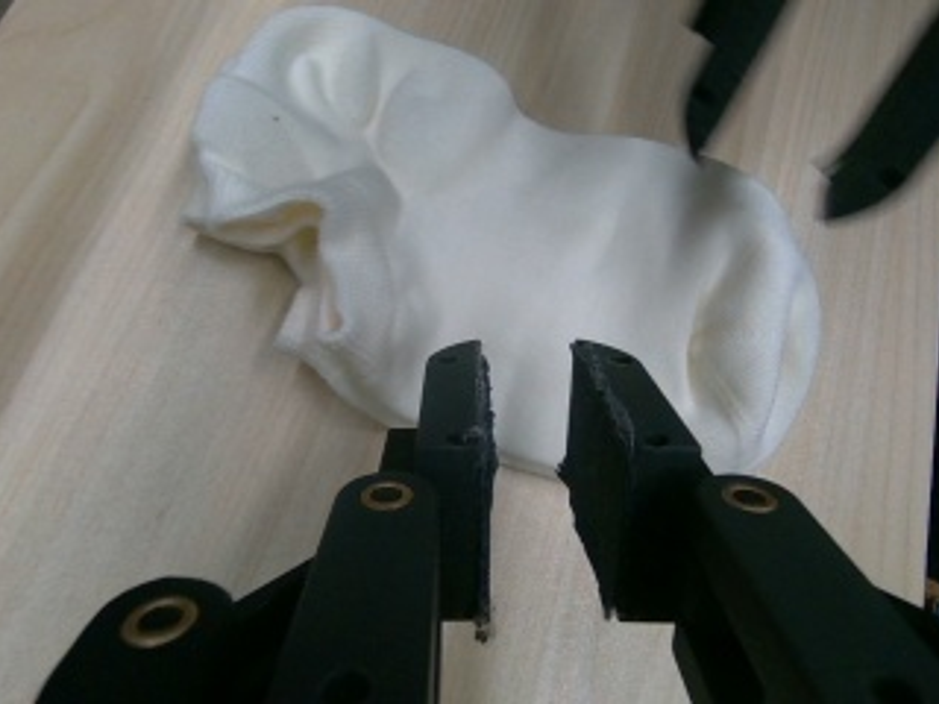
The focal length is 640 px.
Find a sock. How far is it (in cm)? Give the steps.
Position in the image: (512, 250)
Endpoints: (192, 138), (802, 399)
Apparent size = √((802 - 192)² + (399 - 138)²) = 663 px
True size ≈ 15.1 cm
Distance = focal length · true size / apparent size = 640 · 15.1 / 663 = 14.6 cm
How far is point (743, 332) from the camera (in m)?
0.144
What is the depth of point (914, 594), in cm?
15.0
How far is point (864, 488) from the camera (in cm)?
15.6
